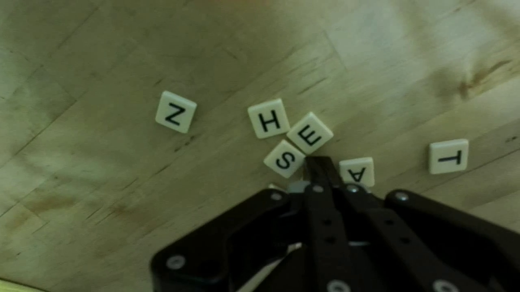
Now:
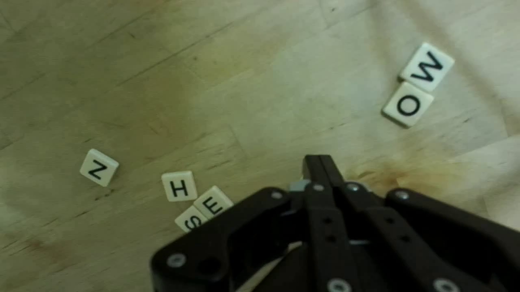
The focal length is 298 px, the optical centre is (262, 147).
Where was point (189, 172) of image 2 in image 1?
[279, 99]
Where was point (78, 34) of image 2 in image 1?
out of view
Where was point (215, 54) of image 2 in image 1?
out of view
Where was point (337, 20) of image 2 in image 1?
out of view
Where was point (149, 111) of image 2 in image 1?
[226, 31]
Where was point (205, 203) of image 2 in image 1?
[301, 134]
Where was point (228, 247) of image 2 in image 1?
on the gripper
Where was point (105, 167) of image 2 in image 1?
[182, 110]
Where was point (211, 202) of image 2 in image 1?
[308, 131]
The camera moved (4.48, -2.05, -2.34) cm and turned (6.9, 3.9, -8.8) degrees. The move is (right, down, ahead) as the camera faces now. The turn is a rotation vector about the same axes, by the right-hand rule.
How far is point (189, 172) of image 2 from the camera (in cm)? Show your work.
In image 1: (279, 99)
Lens distortion: small
With the camera's turn undone = (279, 99) rotated by (-6.9, -3.9, 8.8) degrees = (263, 137)
Disparity in x = 263 − 189 = 74 px
Pixels from centre = 263 − 262 = 1 px
Depth = (focal length × move right − pixels from centre × move ahead) ÷ disparity = (298 × 4.48 − 1 × (-2.34)) ÷ 74 = (1335.04 − (-2.34)) ÷ 74 = 1337.38 ÷ 74 = 18.1 cm
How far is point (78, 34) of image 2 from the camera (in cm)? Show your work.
In image 1: out of view, so can't triangulate
Depth ≈ 15.8 cm
